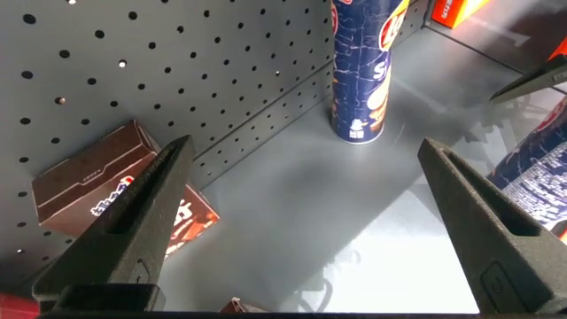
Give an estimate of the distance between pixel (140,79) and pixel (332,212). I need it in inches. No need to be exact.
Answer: The distance is about 9 in.
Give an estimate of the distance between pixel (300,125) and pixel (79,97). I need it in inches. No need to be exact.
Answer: The distance is about 10 in.
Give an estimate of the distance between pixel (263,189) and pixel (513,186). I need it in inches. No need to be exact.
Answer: The distance is about 10 in.
